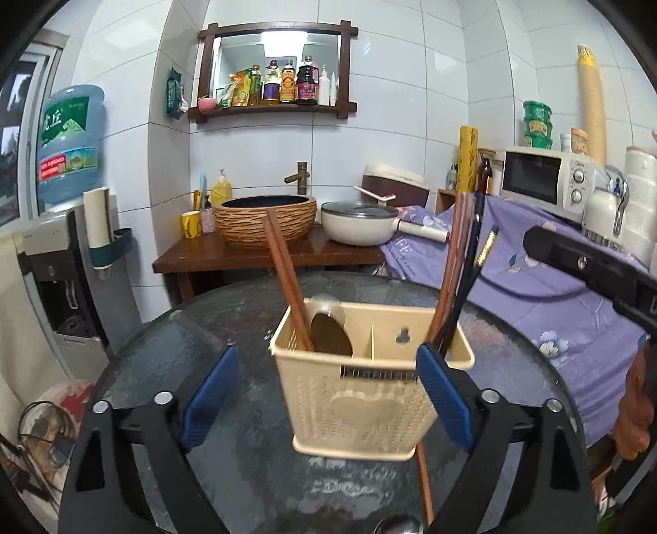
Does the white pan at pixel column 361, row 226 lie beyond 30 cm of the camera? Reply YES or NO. YES
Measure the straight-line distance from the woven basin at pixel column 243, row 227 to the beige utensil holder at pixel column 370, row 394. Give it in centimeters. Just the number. 71.3
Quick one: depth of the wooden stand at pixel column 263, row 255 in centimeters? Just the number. 77.7
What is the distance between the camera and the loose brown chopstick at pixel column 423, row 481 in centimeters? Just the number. 18.0
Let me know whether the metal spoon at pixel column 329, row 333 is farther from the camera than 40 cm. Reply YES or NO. NO
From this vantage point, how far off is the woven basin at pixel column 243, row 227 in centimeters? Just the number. 76.5
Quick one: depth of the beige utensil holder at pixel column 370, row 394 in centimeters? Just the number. 16.6
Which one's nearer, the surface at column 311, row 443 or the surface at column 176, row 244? surface at column 311, row 443
